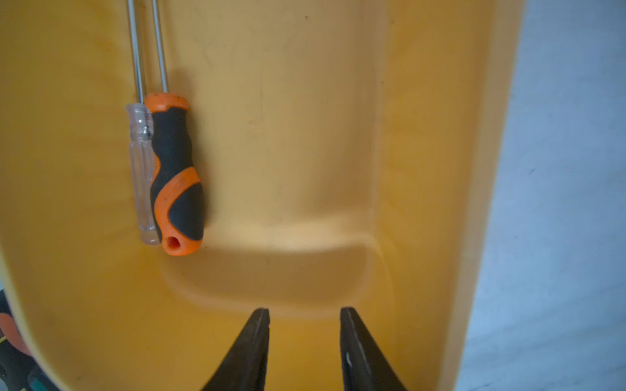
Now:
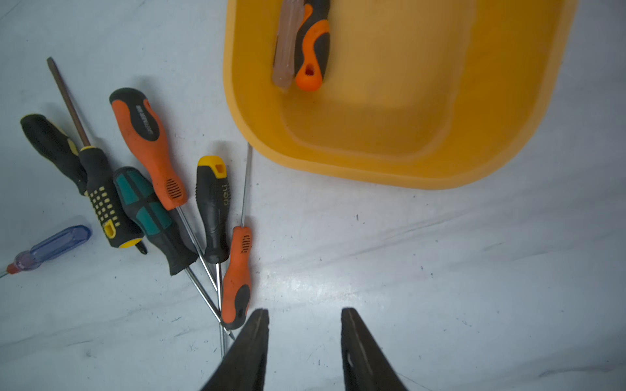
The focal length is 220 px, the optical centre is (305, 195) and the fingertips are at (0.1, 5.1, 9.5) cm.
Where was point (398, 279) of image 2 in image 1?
out of view
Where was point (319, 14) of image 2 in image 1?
[170, 171]
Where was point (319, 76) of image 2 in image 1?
[190, 243]
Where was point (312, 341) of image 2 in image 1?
out of view
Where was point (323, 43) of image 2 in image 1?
[187, 201]
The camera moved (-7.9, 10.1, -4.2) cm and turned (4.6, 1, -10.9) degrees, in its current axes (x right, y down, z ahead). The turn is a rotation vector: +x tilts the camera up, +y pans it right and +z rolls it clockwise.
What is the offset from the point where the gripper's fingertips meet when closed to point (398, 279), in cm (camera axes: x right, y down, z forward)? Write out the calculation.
In image 1: out of view, so can't triangulate
Depth ≈ 18.5 cm
Right of the camera ≈ 7.8 cm
Down from the camera ≈ 6.6 cm
Offset = (right, down, depth) − fingertips = (7.8, 6.6, 18.5) − (0.1, 5.1, 9.5) = (7.7, 1.5, 9.0) cm
Between the fingers? no
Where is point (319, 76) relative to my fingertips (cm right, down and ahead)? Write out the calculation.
In image 1: (190, 243)
Lens distortion: small
With the camera's turn undone = (190, 243) rotated by (-4.6, -1, 10.9) degrees = (174, 238)
Shift in y = 238 − 76 = 162 px
Pixels from centre = 238 − 195 = 43 px
Depth = (focal length × move down − pixels from centre × move ahead) ÷ shift = (220 × 10.1 − 43 × (-4.2)) ÷ 162 = (2222 − (-180.6)) ÷ 162 = 2402.6 ÷ 162 = 14.8 cm
Right of the camera ≈ 1.0 cm
Down from the camera ≈ -7.5 cm
Offset = (right, down, depth) − fingertips = (1.0, -7.5, 14.8) − (0.1, 5.1, 9.5) = (0.9, -12.6, 5.3) cm
Between the fingers? no
